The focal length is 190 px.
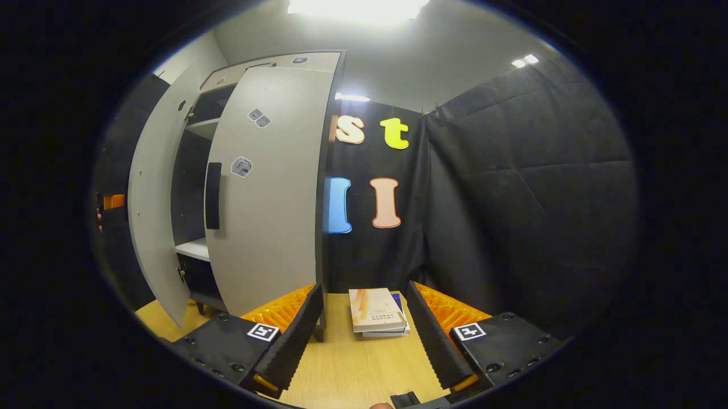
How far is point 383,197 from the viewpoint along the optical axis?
1008 millimetres

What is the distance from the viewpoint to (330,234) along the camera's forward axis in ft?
2.912

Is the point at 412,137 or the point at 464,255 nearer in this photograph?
the point at 464,255

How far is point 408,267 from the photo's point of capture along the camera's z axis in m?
1.040

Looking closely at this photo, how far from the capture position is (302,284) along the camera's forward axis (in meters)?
0.410

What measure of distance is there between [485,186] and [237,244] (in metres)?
0.960

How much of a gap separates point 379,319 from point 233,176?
0.655 m

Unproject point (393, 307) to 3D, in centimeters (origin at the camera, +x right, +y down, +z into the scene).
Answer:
(11.0, 43.0, 58.6)

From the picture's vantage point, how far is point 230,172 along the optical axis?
13.57 inches

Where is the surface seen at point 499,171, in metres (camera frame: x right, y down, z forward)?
(0.584, -0.179, 0.605)

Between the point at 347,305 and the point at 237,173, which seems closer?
the point at 237,173

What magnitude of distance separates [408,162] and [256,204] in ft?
3.122

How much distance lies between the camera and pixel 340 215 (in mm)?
861

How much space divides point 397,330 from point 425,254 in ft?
2.063

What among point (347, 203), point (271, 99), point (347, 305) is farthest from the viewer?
point (347, 203)

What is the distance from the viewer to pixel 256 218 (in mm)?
376

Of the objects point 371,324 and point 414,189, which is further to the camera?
point 414,189

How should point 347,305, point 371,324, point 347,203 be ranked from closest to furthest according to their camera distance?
point 371,324 < point 347,305 < point 347,203

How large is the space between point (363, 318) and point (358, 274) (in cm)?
44.8

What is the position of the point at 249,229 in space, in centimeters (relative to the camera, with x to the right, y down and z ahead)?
(-28.1, 6.0, 37.4)

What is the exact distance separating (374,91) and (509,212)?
4.310ft

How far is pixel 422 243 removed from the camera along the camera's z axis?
104.8 centimetres

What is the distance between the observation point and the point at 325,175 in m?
0.400
